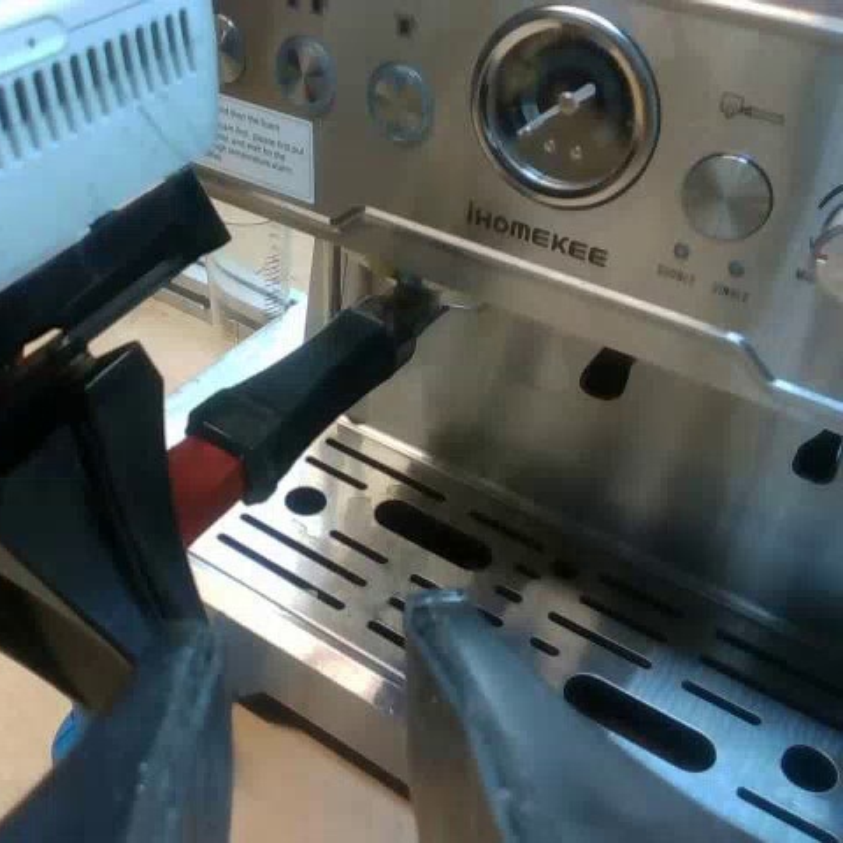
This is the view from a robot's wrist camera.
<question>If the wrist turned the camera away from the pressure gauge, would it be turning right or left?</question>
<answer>left</answer>
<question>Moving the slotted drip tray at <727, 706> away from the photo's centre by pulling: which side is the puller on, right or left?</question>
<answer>right</answer>
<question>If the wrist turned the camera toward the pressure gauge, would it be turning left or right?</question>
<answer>right</answer>
